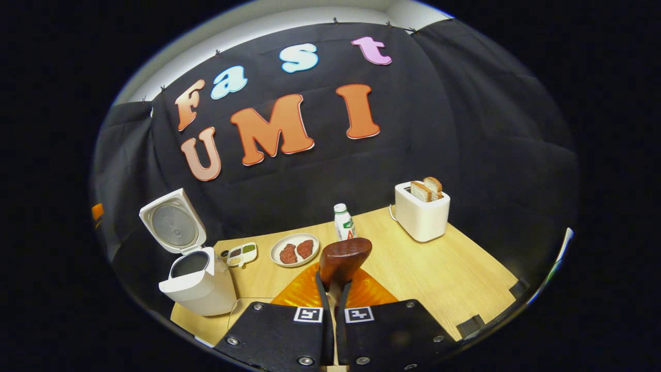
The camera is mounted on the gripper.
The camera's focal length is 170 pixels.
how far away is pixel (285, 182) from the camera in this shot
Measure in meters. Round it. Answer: 0.75 meters.
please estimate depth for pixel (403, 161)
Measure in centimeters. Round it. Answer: Depth: 74 centimeters.
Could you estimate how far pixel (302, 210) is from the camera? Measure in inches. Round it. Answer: About 32 inches.
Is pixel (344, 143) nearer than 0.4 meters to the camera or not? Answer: no
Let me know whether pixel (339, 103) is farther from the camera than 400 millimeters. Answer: yes
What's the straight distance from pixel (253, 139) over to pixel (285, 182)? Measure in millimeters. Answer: 273 millimeters or so.
